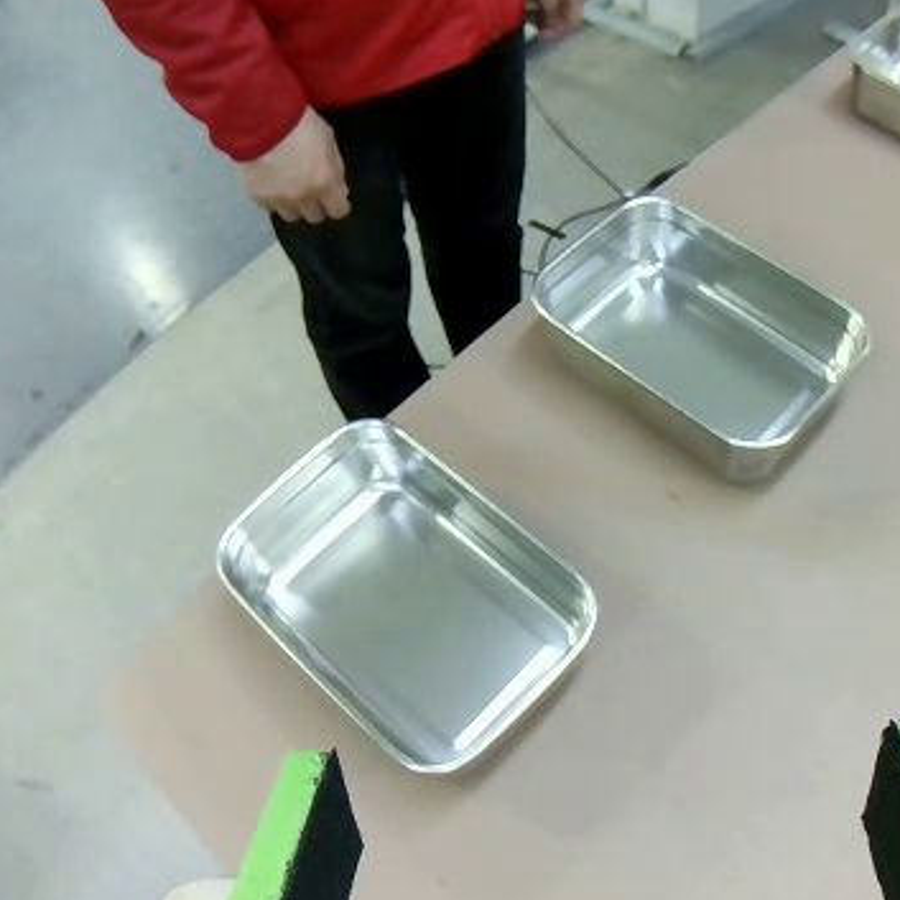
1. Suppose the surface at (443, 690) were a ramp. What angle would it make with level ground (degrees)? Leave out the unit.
1
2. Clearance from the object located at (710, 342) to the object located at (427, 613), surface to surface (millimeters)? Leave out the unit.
97
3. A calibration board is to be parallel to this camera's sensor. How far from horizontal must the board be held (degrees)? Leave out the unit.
33
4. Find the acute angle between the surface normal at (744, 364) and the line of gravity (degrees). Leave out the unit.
1
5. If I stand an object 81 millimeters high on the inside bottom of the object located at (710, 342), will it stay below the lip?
no
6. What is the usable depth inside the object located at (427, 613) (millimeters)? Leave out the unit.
53
